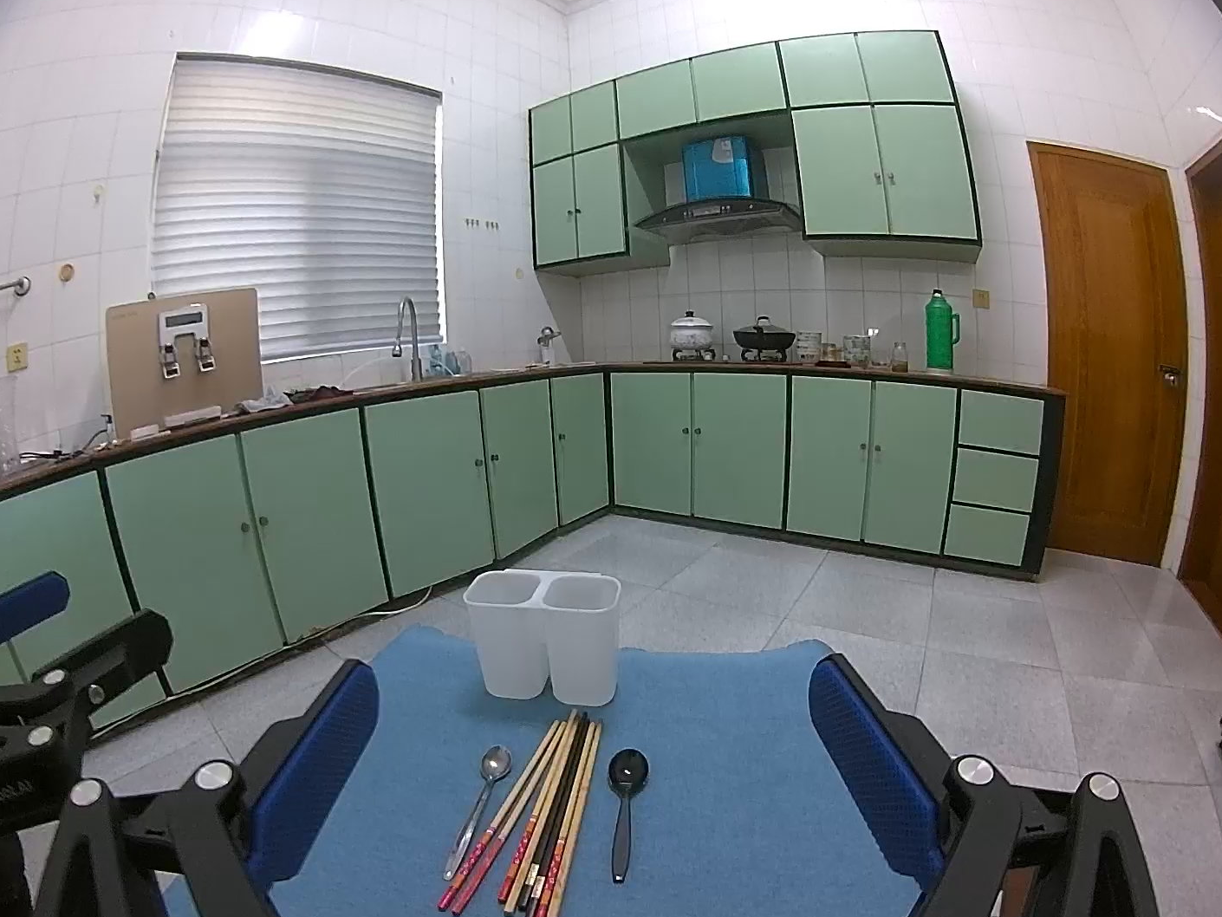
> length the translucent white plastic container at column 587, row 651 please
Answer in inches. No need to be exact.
5 inches.
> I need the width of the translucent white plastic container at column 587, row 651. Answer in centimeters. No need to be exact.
7 centimeters.
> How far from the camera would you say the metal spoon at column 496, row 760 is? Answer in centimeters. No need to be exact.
44 centimeters.
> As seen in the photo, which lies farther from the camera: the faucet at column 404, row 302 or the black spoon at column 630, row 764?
The faucet.
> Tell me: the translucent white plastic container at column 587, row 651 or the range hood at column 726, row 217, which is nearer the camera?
The translucent white plastic container.
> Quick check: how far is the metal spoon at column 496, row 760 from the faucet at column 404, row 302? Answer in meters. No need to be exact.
2.00 meters.
